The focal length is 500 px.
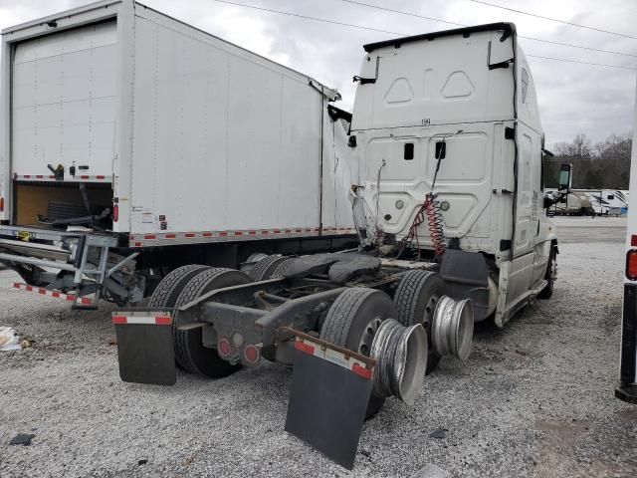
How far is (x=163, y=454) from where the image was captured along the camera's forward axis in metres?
3.17

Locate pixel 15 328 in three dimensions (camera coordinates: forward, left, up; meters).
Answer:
(6.14, 3.70, -1.09)

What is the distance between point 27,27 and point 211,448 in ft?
18.6

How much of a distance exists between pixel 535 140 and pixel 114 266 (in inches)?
222

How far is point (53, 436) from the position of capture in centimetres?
340

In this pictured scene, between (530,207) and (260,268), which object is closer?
(260,268)

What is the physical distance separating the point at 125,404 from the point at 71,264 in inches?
86.8

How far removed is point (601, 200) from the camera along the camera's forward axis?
4988 centimetres

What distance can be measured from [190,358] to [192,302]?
0.54 meters

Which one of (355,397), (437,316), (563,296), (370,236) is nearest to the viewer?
(355,397)

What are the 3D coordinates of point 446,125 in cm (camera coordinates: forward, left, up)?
(604, -153, 136)

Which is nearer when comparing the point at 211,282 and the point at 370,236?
the point at 211,282

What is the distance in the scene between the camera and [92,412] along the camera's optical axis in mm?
3781

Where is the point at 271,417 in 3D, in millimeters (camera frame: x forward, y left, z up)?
(3736, 351, -1325)

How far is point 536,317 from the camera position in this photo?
7.43 meters

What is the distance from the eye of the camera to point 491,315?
6.16 metres

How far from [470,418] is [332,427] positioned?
4.16ft

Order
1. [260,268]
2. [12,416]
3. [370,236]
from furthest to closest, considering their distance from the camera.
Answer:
[370,236]
[260,268]
[12,416]

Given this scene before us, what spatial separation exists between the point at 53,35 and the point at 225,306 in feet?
14.6

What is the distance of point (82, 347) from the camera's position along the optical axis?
5.51 meters

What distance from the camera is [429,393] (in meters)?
4.29

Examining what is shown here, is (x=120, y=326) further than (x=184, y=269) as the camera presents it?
No

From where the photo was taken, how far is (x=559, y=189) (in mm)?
7668
